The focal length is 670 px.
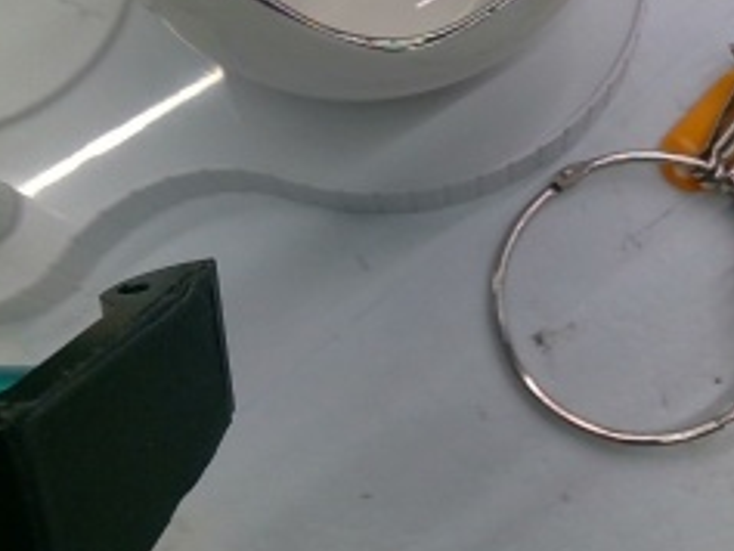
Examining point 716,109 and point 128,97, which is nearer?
point 716,109

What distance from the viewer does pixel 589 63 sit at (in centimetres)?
19.6

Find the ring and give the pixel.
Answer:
(655, 298)

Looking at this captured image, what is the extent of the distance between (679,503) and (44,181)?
205 mm

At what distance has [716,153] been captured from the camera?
0.613ft

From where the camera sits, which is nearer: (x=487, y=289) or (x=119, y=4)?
(x=487, y=289)

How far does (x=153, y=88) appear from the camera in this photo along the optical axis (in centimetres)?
21.7

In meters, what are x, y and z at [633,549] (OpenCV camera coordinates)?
(0.072, 0.075, 0.176)

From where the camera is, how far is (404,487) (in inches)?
7.47

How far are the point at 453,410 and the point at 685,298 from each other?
0.076m

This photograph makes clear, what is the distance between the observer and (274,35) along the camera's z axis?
0.145 meters

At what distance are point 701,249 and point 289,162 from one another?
127 mm

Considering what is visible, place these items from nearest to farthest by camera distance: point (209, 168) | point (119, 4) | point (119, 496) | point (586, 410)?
point (119, 496) < point (586, 410) < point (209, 168) < point (119, 4)

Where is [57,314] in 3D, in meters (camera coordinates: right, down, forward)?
(-0.091, 0.011, 0.219)

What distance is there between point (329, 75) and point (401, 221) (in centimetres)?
6.2

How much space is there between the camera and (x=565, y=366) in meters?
0.190

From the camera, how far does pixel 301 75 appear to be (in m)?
0.159

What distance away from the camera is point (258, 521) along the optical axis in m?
0.194
